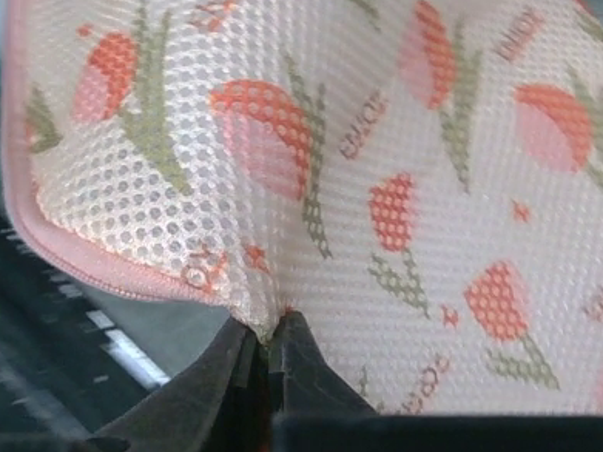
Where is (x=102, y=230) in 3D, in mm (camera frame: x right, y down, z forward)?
(-41, 1, 138)

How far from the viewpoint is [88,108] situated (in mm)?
150

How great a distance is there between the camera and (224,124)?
14.0 cm

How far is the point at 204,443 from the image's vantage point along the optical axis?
72mm

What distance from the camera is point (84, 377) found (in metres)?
0.339

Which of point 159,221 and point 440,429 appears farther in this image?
point 159,221

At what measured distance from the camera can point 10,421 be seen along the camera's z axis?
0.355 meters

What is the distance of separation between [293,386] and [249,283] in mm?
44

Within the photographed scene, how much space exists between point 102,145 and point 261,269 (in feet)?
0.145

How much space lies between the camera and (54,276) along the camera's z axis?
0.338 meters

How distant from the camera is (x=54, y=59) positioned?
15.8 cm

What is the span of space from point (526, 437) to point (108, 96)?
0.134m

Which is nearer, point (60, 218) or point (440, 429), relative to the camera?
point (440, 429)

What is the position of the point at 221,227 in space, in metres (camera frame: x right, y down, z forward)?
(-0.016, 0.000, 0.136)

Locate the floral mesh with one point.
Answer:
(434, 133)

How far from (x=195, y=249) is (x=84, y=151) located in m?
0.035

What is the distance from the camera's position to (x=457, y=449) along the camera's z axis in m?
0.033
